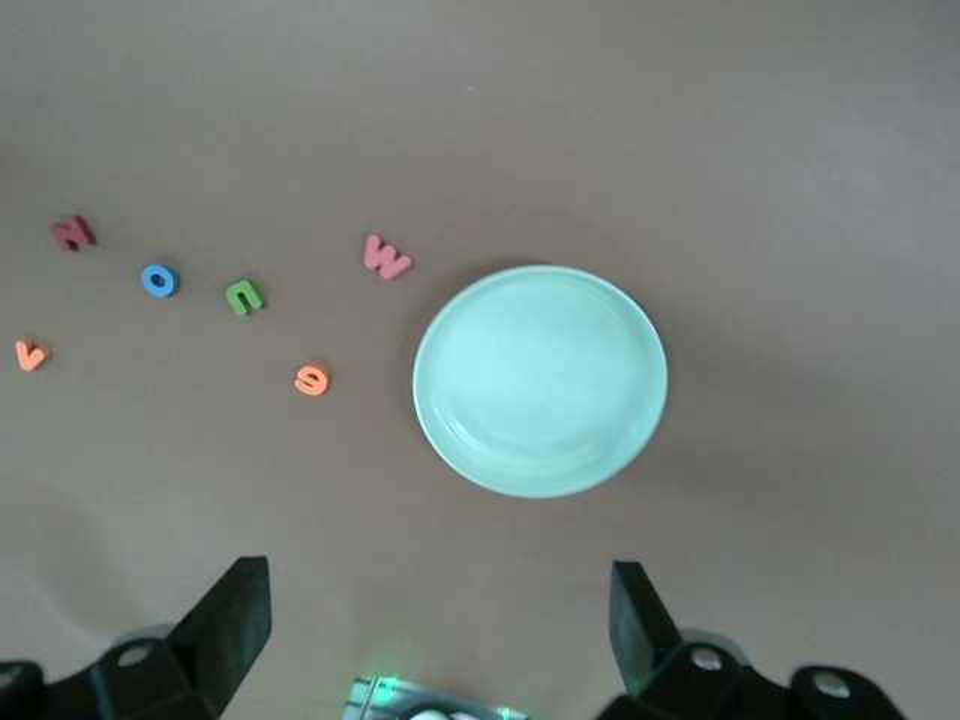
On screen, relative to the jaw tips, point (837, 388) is higher.
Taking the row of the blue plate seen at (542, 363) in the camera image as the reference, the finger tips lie below it.
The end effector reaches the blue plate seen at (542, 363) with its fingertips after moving 0.061 m to the right, 0.023 m up and 0.310 m forward.
